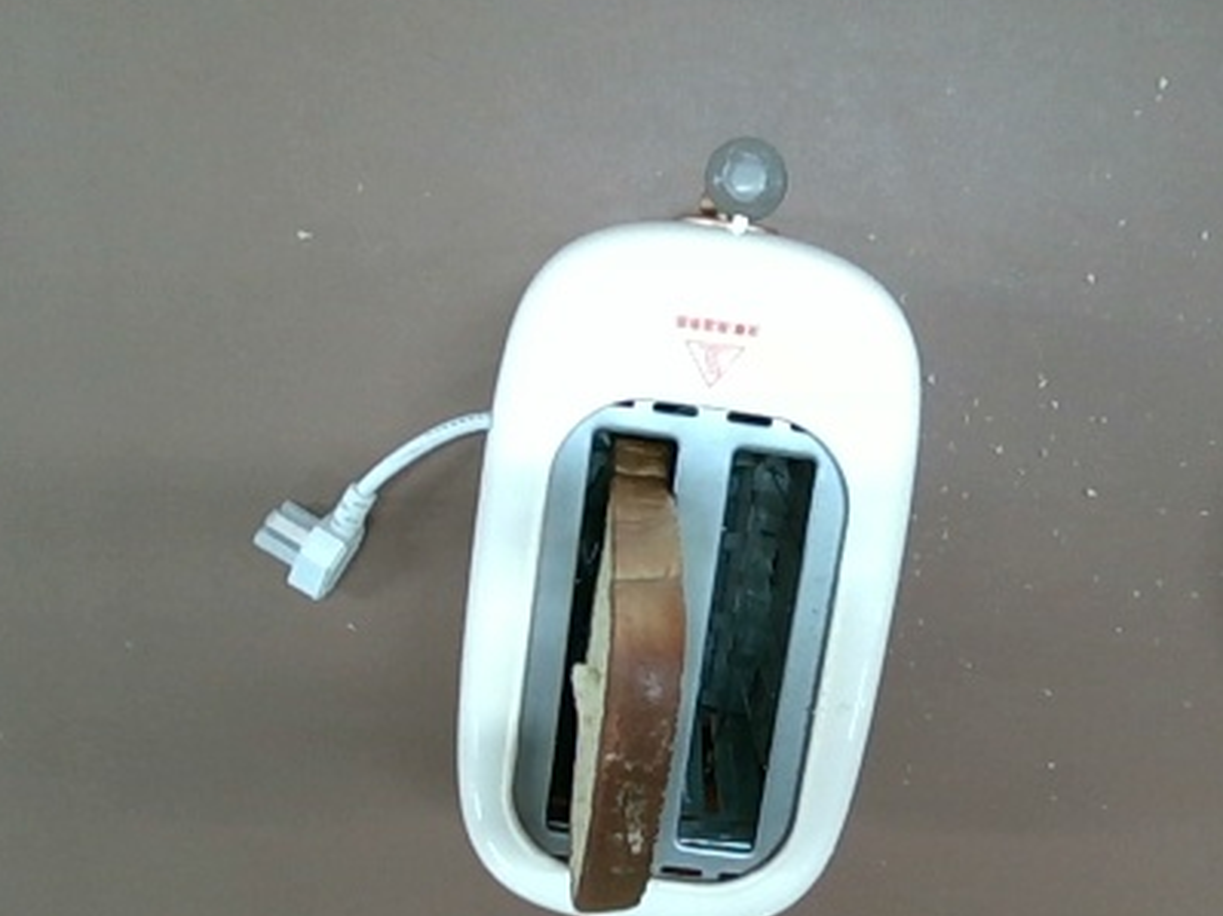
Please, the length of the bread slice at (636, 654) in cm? 13.5
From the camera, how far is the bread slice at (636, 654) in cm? 28.6
